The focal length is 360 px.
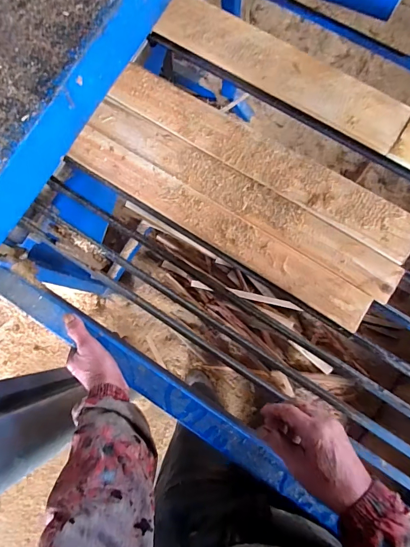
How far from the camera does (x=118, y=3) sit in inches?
17.39

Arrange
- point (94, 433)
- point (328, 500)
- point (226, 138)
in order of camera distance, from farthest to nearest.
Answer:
point (226, 138) > point (94, 433) > point (328, 500)

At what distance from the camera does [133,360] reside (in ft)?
1.69

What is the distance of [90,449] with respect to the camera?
0.39 m

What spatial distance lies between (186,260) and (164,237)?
126 millimetres

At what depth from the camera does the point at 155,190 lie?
52.3 centimetres

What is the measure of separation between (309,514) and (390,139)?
519 millimetres

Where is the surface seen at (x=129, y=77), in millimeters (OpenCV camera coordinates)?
(-116, -297, 554)

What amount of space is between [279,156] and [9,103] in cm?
35.0

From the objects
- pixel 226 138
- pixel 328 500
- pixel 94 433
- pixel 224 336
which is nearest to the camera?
pixel 328 500

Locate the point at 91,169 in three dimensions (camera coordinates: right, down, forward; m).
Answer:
(-0.169, -0.155, 0.538)

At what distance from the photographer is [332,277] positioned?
496 mm

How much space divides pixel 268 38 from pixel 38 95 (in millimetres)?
349

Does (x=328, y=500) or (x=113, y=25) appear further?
(x=113, y=25)

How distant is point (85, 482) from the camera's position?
1.169 feet

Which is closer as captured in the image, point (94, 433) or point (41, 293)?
point (94, 433)

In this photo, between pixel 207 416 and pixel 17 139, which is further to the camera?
pixel 207 416

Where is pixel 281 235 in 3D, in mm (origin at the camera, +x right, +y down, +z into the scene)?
(105, -51, 506)

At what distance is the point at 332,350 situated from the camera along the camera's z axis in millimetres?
1313

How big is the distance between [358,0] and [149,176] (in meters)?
0.46

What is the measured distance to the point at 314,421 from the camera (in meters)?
0.40

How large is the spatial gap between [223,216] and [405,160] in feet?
0.86

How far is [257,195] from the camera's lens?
20.36 inches
